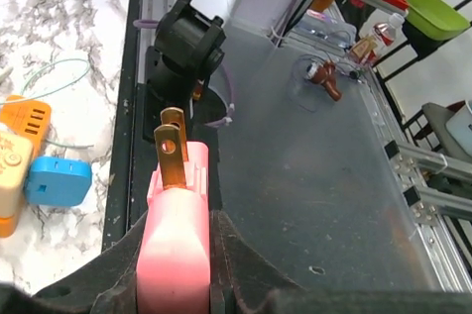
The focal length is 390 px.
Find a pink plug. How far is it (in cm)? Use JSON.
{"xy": [174, 261], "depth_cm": 8.7}
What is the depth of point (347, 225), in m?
0.599
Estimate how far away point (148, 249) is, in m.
0.089
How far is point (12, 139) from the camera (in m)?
0.338
